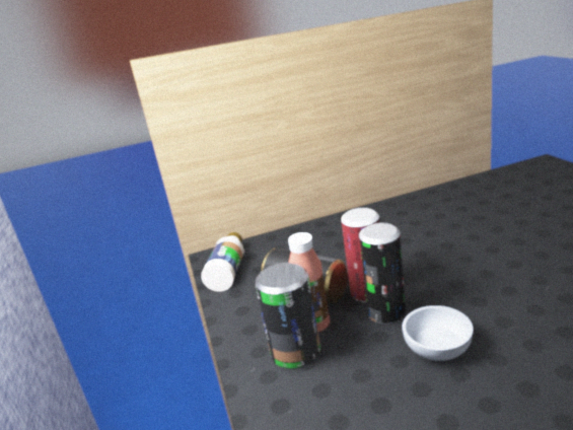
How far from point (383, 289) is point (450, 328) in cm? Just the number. 9.9
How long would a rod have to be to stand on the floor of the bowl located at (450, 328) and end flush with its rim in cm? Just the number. 2.5
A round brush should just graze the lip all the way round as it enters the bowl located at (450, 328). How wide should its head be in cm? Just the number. 7.8
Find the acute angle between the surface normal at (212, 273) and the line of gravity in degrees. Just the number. 90
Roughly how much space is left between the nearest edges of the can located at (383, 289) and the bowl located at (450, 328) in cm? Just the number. 2.6
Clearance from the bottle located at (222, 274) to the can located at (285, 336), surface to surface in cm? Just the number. 16.5
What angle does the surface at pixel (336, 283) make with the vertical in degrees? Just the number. 0
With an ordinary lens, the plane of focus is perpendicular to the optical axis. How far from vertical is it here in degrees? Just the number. 25
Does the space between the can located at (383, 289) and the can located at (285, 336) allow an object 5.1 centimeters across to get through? yep
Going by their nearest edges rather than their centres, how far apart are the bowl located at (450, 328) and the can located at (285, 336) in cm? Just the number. 10.9
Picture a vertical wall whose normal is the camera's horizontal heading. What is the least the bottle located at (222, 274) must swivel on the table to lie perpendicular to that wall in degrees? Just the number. 11
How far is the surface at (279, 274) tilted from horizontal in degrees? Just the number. 0
